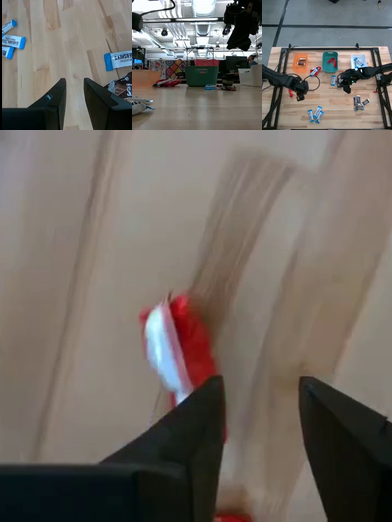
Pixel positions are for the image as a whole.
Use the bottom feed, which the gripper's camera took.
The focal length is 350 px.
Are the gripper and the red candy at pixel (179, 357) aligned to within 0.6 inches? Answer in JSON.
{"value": false}
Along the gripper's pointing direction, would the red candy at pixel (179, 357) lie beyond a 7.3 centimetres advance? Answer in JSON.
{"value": false}
